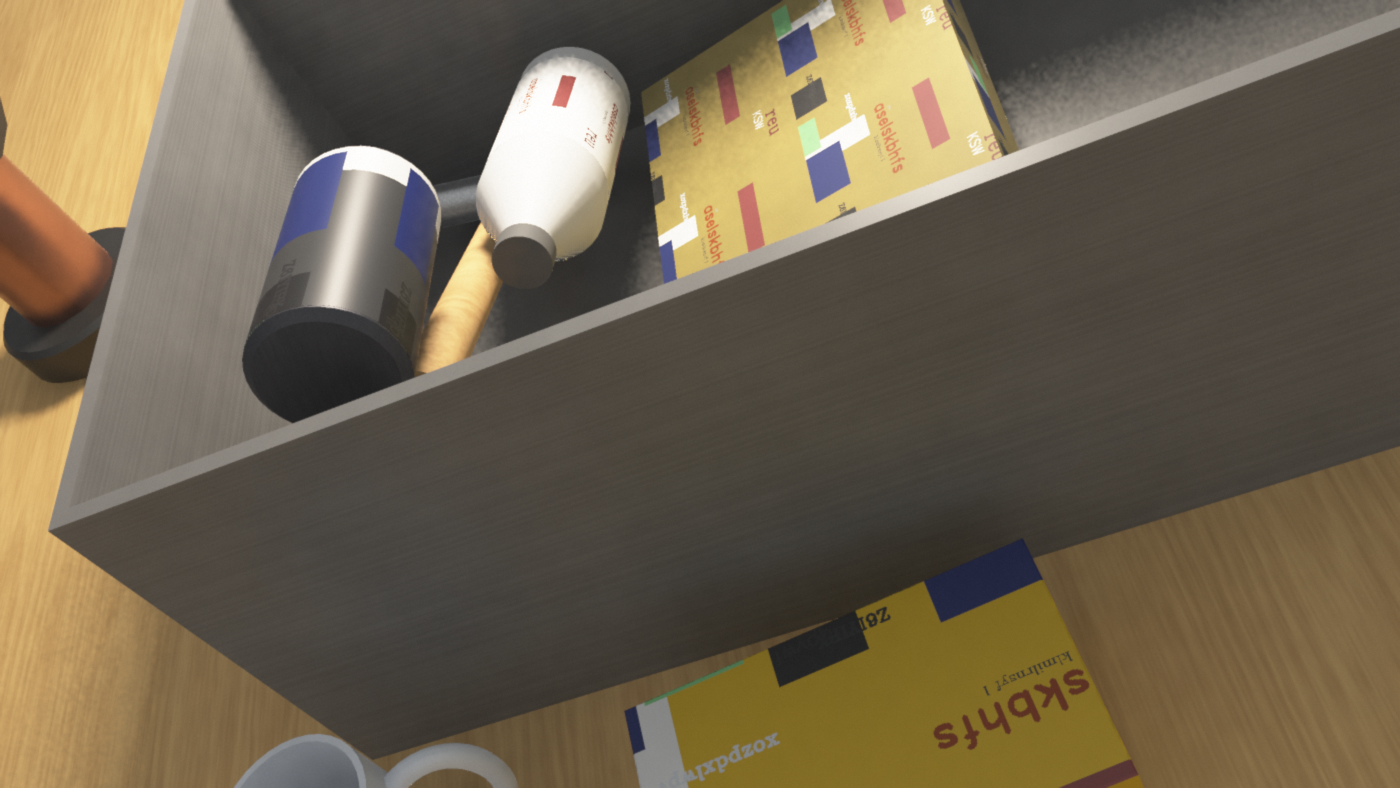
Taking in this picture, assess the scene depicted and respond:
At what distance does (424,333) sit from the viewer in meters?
0.624

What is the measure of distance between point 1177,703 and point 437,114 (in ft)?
1.856

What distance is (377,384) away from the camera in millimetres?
546

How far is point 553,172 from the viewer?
695mm

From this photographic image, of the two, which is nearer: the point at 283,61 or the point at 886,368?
the point at 886,368

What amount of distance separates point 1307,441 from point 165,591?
46.3 cm

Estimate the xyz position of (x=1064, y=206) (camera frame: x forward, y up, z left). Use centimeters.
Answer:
(44.8, 6.1, -11.8)

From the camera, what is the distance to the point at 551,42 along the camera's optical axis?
0.839m

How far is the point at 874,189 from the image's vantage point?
662 millimetres

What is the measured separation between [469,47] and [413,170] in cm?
24.9

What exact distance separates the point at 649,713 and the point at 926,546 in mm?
136

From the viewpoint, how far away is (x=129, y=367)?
0.587m

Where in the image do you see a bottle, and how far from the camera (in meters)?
[553,164], 0.697 meters

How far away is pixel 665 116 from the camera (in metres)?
0.799

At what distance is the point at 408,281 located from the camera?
56.5 cm

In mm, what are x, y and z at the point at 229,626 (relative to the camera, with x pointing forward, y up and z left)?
(579, -97, 197)

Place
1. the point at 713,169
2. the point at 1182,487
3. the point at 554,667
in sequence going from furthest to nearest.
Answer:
the point at 713,169 > the point at 554,667 > the point at 1182,487

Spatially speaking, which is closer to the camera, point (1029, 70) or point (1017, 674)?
point (1017, 674)
